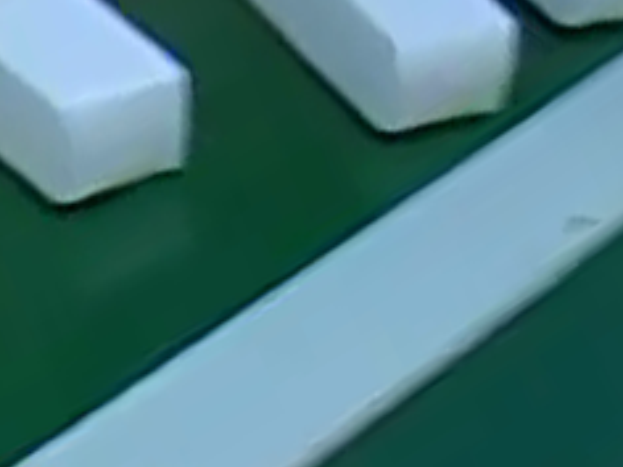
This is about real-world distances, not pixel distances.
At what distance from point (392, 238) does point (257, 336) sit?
1.96 inches

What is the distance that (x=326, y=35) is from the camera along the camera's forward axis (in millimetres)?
636

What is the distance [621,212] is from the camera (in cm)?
56.8

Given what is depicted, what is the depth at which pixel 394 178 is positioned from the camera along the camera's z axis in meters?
0.610

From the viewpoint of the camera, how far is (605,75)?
0.643 meters

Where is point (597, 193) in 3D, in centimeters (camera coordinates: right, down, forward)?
(8.4, -1.2, 57.7)

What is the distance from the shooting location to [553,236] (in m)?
0.569

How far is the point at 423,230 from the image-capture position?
58.9 centimetres

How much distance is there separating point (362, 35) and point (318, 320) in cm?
9.6

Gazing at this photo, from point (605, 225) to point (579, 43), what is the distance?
123 mm

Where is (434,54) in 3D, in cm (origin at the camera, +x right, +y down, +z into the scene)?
(3.8, -5.6, 61.2)

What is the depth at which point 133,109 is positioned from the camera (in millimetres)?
584

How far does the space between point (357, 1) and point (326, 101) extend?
0.115 ft

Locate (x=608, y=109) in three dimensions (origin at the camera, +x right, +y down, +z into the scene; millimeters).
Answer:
(93, -39, 618)

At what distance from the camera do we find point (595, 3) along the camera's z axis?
0.662 meters

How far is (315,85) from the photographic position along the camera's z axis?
0.650 m
